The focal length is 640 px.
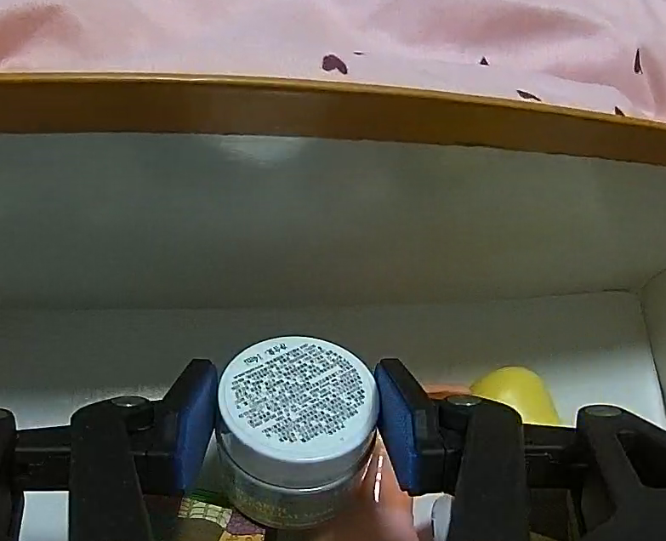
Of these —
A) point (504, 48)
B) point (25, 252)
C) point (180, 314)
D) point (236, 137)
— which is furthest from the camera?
point (504, 48)

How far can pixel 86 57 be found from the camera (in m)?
0.229

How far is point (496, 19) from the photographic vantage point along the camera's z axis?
321 millimetres

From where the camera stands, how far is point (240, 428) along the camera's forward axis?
129mm

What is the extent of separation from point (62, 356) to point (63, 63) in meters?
0.117

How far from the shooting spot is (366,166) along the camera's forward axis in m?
0.139

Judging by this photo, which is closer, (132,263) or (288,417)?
(288,417)

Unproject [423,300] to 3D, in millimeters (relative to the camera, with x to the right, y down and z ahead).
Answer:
(32, 11, 227)

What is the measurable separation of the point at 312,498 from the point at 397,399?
30mm

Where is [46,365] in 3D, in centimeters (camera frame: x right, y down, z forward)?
(-8.7, 3.0, 17.9)

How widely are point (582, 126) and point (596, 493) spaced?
8.7 cm

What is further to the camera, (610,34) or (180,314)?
(610,34)

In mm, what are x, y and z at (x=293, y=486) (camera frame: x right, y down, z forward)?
(-8, 46, 131)

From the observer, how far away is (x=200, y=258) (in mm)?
169

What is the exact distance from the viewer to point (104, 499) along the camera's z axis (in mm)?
73

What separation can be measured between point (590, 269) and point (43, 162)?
0.195m

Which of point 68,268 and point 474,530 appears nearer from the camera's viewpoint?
point 474,530

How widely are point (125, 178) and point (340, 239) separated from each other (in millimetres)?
65

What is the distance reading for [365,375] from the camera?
14.3 centimetres

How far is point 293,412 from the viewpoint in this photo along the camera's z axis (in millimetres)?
134

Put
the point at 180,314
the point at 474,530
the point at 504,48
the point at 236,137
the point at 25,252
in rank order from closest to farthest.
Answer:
the point at 474,530 → the point at 236,137 → the point at 25,252 → the point at 180,314 → the point at 504,48

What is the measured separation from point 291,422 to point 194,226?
0.053 metres

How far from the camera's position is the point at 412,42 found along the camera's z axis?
1.067 feet
